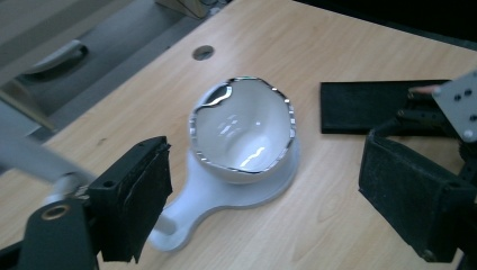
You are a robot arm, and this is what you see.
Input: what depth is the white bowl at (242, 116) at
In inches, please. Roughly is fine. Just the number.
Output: 14
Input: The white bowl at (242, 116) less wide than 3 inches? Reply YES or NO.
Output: NO
